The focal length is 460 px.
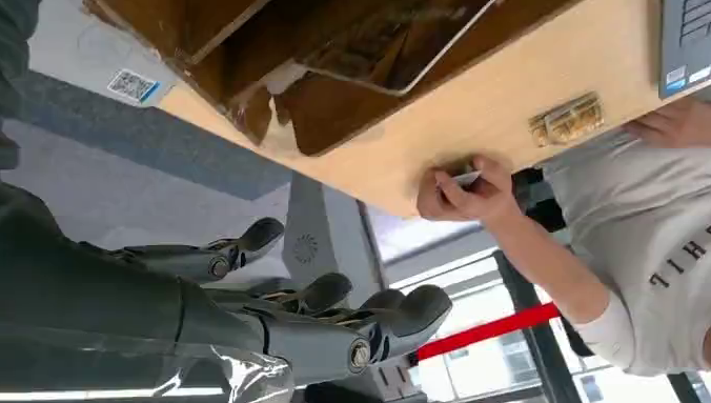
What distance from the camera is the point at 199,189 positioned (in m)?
1.977

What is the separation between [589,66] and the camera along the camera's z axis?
0.438 metres

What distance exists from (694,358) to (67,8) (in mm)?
999

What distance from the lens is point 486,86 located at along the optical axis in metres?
0.421

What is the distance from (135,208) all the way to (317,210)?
1.026 meters

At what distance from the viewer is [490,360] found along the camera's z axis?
3.561 m

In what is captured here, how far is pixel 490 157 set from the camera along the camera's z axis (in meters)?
0.572

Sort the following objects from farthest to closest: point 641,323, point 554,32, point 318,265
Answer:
point 318,265 → point 641,323 → point 554,32

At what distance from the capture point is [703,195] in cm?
83.6

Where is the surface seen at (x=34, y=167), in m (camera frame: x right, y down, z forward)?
(-1.165, -0.121, 1.564)

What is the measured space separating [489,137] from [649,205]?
51.8 cm

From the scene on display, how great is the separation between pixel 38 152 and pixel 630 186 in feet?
5.693

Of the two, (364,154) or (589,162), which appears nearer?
(364,154)

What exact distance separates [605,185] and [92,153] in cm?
158.8

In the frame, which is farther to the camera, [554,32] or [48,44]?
[554,32]

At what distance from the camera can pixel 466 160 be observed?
1.837 ft

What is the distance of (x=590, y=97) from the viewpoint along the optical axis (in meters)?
0.492

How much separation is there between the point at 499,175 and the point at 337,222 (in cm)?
89.5

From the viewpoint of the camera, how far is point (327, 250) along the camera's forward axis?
1.361 meters

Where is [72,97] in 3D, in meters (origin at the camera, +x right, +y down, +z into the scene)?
(-0.872, -0.320, 1.329)

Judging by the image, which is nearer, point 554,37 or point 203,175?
point 554,37

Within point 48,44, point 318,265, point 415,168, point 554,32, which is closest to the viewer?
point 48,44

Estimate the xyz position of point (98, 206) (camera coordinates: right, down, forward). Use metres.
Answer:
(-1.108, 0.024, 1.889)
